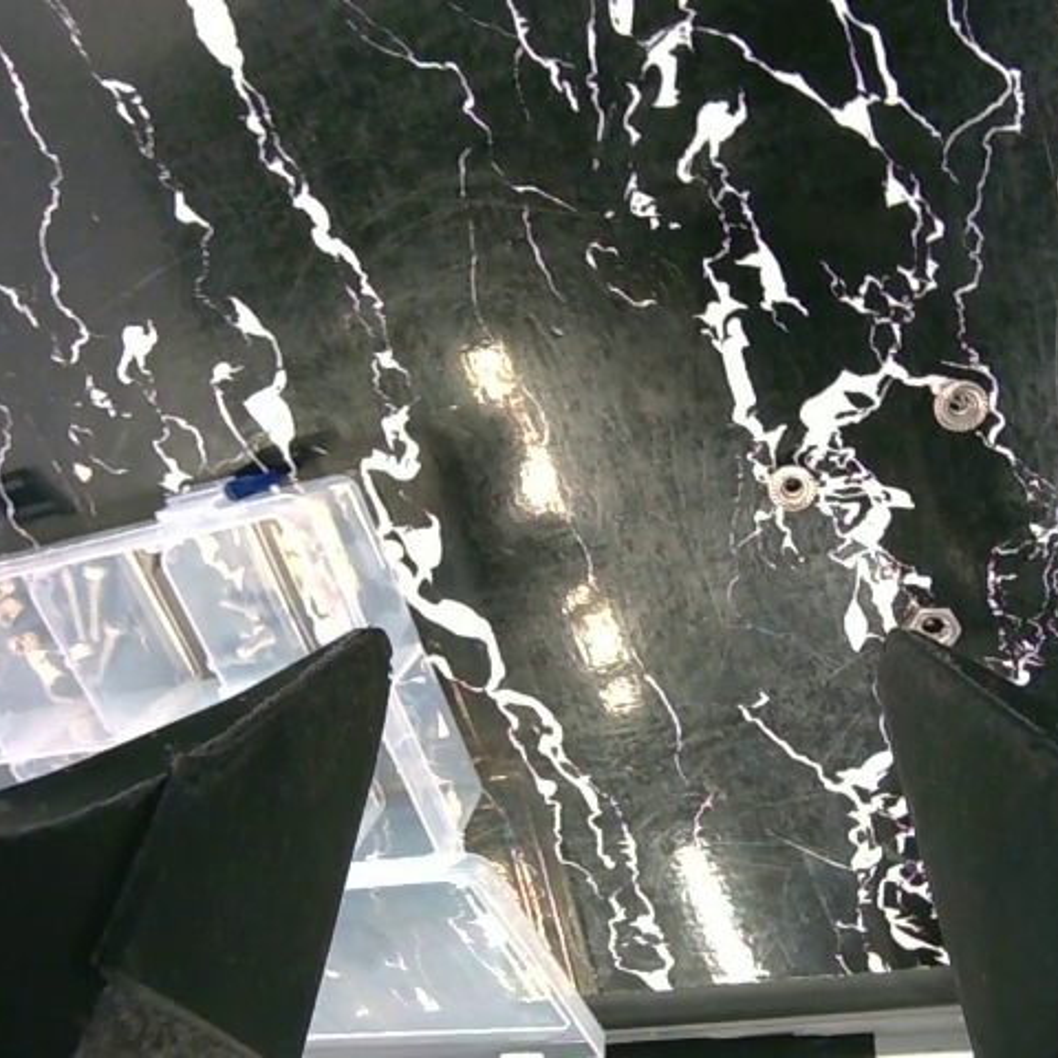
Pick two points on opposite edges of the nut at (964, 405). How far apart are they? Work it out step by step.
Actual size ≈ 1.4 cm
Opposite edges: (933, 405), (988, 405)
Size in pixels = 988 - 933 = 55 px
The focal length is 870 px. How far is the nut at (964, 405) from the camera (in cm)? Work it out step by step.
Distance = focal length · actual size / size in pixels = 870 · 1.4 / 55 = 22.1 cm
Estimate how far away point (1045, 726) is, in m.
0.097
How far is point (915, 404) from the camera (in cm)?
23.2
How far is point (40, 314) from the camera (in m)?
0.272
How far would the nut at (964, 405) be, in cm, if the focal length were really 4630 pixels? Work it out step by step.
Distance = focal length · actual size / size in pixels = 4630 · 1.4 / 55 = 117.9 cm
